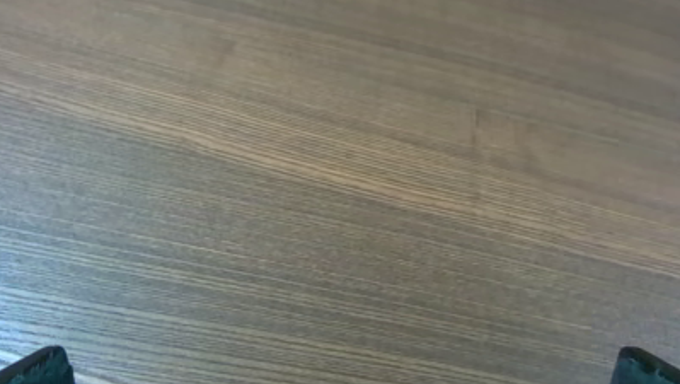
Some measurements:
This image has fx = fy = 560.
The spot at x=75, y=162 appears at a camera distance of 26.9 cm.
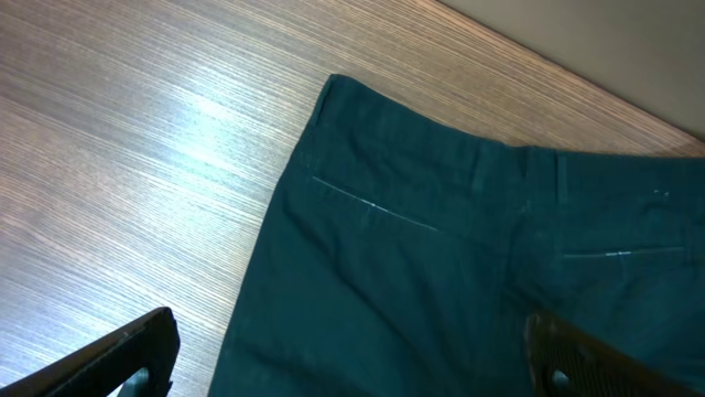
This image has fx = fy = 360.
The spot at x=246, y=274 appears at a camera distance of 32.9 cm.
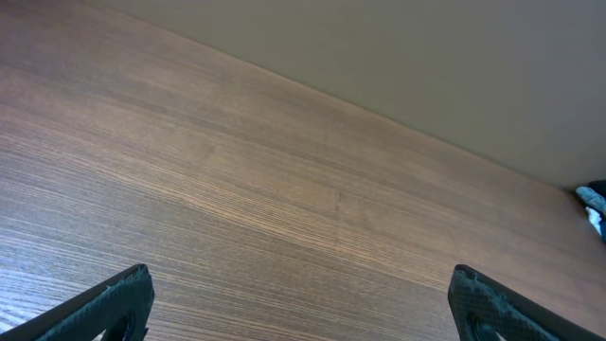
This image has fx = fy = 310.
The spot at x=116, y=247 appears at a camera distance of 24.1 cm.
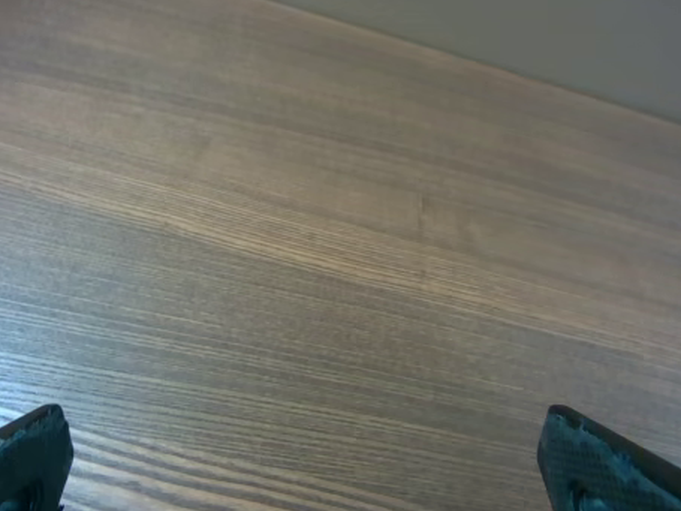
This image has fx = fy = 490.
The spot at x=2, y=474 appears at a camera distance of 7.1 cm.
